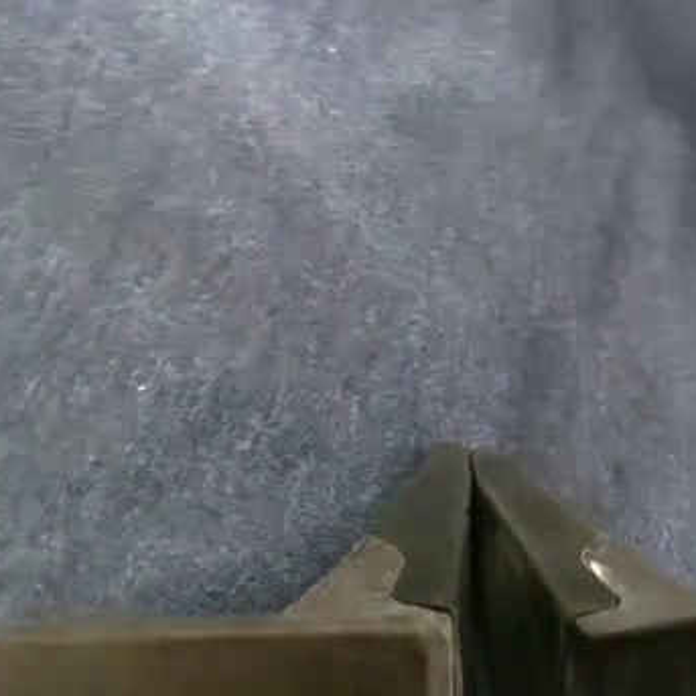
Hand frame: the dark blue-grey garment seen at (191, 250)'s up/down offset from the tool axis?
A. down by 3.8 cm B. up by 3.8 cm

B.

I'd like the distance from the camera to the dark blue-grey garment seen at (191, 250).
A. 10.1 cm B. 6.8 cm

A.

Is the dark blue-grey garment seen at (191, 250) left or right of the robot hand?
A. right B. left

B.

